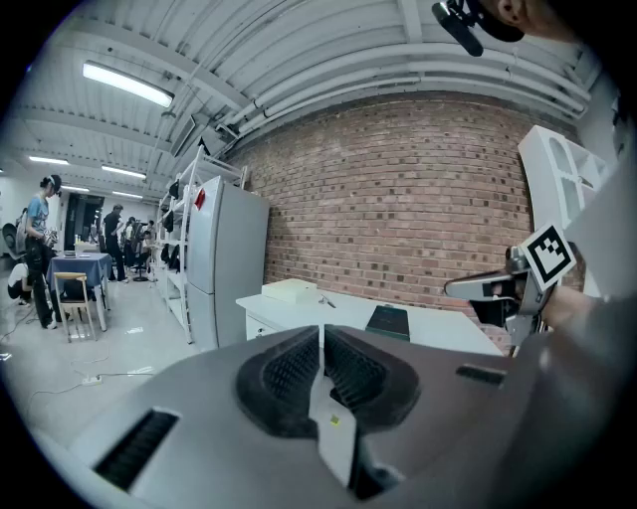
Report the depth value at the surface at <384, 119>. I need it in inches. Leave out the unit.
37.2
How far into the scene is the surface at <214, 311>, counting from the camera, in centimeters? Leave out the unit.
95.6
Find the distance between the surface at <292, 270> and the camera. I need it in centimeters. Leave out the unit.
132.3
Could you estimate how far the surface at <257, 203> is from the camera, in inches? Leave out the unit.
48.8
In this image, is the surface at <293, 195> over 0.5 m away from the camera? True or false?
True.
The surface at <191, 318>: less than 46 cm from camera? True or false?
False.
